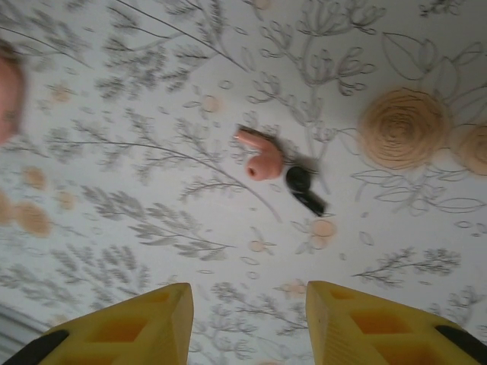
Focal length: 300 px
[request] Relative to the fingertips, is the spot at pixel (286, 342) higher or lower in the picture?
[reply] lower
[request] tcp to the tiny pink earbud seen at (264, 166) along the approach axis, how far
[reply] approximately 6.6 cm
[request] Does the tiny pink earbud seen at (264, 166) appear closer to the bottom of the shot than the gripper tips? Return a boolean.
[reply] false
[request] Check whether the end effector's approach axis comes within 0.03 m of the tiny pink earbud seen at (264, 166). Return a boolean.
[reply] true
